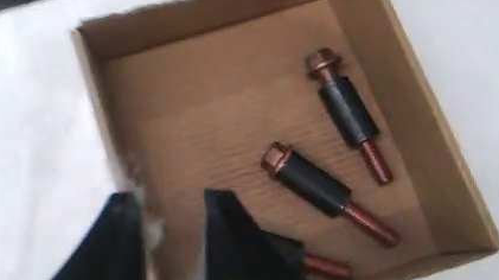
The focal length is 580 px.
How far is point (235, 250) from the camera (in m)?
0.089
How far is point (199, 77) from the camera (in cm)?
33.6
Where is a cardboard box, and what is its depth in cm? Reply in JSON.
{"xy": [198, 81], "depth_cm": 33.5}
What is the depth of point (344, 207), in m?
0.301
